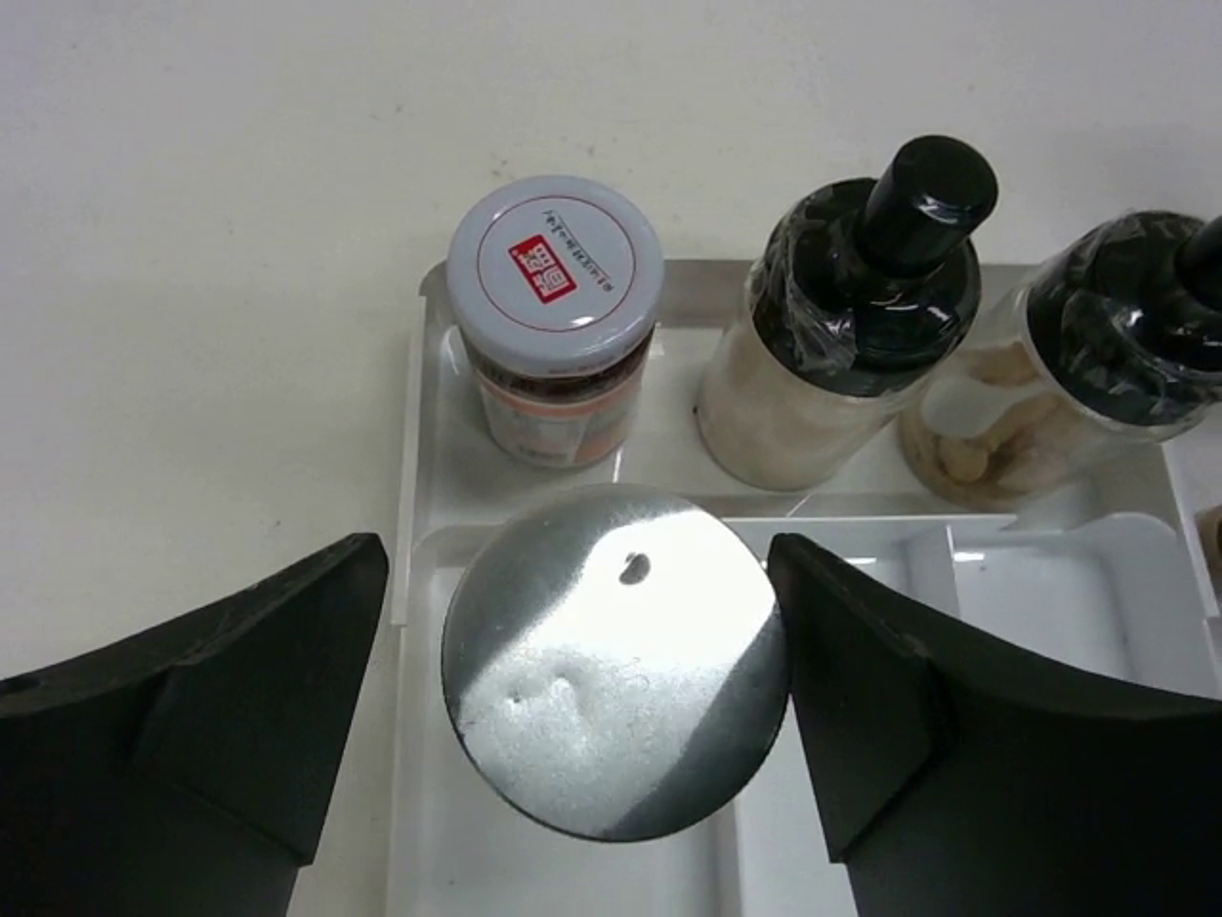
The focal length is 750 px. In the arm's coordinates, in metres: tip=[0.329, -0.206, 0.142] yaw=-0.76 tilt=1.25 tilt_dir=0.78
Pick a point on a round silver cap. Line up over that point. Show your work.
Round silver cap: pixel (617, 667)
Spot straight below the gripper: (573, 552)
Gap right in the picture ~ 0.006 m
Gap up in the picture ~ -0.026 m
Picture right, in the arm's axes = (cos(yaw), sin(yaw)) = (cos(-0.76), sin(-0.76)) = (0.725, -0.689)
Picture up, in the arm's axes = (-sin(yaw), cos(yaw)) = (0.689, 0.725)
Move = gap right * picture right + gap up * picture up = 0.006 * (0.725, -0.689) + (-0.026) * (0.689, 0.725) = (-0.014, -0.023) m
Goal = tip + move = (0.329, -0.206) + (-0.014, -0.023) = (0.315, -0.229) m
Distance to move = sqrt((-0.014)**2 + (-0.023)**2) = 0.027 m
Lined up already (within 0.02 m)? 0.027 >= 0.02, so no
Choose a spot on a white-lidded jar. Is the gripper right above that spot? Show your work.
White-lidded jar: pixel (554, 266)
Spot straight below the gripper: (573, 552)
Gap right in the picture ~ -0.004 m
Gap up in the picture ~ 0.090 m
Picture right, in the arm's axes = (cos(yaw), sin(yaw)) = (cos(-0.76), sin(-0.76)) = (0.725, -0.689)
Picture up, in the arm's axes = (-sin(yaw), cos(yaw)) = (0.689, 0.725)
Move = gap right * picture right + gap up * picture up = -0.004 * (0.725, -0.689) + 0.090 * (0.689, 0.725) = (0.059, 0.068) m
Goal = tip + move = (0.329, -0.206) + (0.059, 0.068) = (0.388, -0.138) m
Distance to move = sqrt(0.059**2 + 0.068**2) = 0.090 m
Lined up (within 0.02 m)? 0.090 >= 0.02, so no
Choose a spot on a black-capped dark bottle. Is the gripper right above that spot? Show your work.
Black-capped dark bottle: pixel (863, 287)
Spot straight below the gripper: (573, 552)
Gap right in the picture ~ 0.073 m
Gap up in the picture ~ 0.071 m
Picture right, in the arm's axes = (cos(yaw), sin(yaw)) = (cos(-0.76), sin(-0.76)) = (0.725, -0.689)
Picture up, in the arm's axes = (-sin(yaw), cos(yaw)) = (0.689, 0.725)
Move = gap right * picture right + gap up * picture up = 0.073 * (0.725, -0.689) + 0.071 * (0.689, 0.725) = (0.102, 0.001) m
Goal = tip + move = (0.329, -0.206) + (0.102, 0.001) = (0.431, -0.205) m
Distance to move = sqrt(0.102**2 + 0.001**2) = 0.102 m
Lined up (within 0.02 m)? 0.102 >= 0.02, so no
